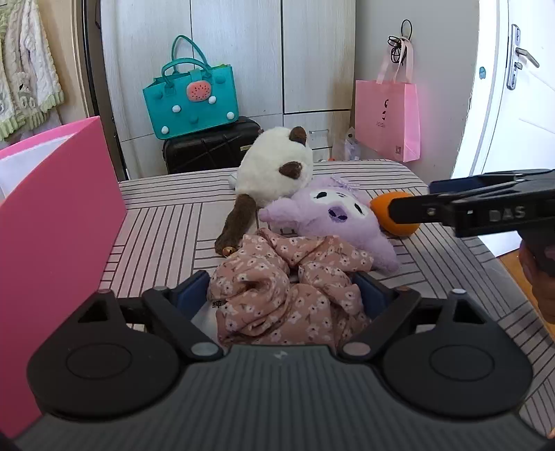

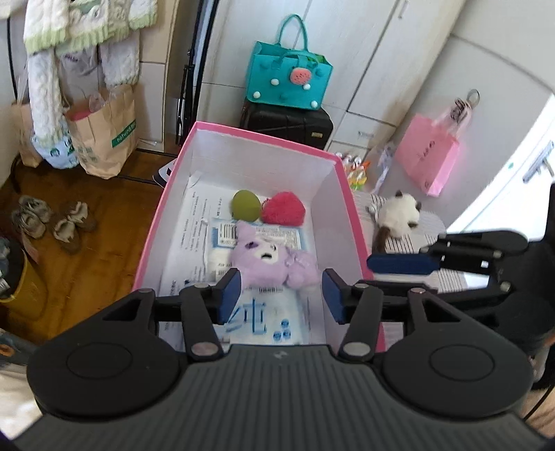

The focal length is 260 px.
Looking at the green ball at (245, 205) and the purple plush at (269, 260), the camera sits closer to the purple plush.
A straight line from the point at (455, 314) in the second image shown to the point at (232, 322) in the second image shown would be 213 millimetres long.
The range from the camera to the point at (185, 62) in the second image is 1063 millimetres.
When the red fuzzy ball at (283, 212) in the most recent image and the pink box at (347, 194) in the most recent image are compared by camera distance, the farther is the red fuzzy ball.
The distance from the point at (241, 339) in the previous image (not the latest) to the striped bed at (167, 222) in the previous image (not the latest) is 161 millimetres.
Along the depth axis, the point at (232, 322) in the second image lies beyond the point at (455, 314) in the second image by 171 millimetres.
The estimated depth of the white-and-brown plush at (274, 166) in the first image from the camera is 218 millimetres.
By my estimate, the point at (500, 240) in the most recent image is 152 millimetres from the camera.
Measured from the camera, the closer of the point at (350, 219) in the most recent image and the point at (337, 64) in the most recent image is the point at (350, 219) in the most recent image.
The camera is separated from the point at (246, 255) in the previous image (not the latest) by 150 millimetres.
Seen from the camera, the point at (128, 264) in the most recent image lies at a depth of 885 millimetres.
